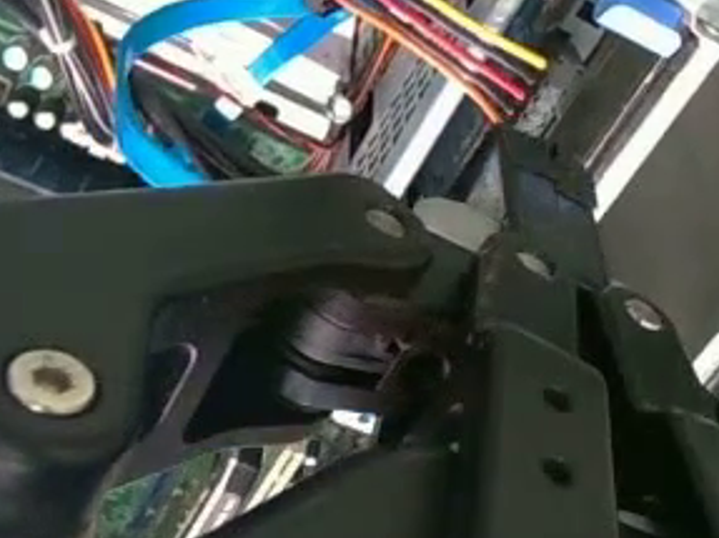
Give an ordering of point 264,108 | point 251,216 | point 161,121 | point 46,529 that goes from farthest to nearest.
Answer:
point 264,108 > point 161,121 > point 251,216 > point 46,529

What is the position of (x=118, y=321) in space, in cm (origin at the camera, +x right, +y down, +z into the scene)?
(-1.9, 0.4, 8.1)

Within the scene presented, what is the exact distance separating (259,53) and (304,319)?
0.190m

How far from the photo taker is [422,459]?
0.087m

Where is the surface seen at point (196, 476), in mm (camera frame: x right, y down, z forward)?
(-61, 78, 385)

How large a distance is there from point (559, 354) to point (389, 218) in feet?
0.096

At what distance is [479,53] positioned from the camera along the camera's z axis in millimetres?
190

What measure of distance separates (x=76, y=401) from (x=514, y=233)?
71mm

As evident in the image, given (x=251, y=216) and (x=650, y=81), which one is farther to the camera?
(x=650, y=81)

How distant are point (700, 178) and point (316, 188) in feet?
0.639

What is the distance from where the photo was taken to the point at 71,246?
8.7 centimetres

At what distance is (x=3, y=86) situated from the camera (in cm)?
34.0

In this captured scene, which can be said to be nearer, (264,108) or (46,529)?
(46,529)

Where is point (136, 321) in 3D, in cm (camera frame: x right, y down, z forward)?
(-1.8, 0.4, 8.2)

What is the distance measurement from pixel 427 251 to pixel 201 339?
0.104ft

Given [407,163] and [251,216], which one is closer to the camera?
[251,216]

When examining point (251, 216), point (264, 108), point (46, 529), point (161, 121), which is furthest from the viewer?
point (264, 108)

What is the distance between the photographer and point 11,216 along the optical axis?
86 millimetres

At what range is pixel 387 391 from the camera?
0.109 meters

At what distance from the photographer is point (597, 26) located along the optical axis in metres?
0.188

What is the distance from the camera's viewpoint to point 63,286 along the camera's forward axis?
3.23 inches

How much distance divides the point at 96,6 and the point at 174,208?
0.897 ft

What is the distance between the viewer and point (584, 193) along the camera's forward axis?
150mm
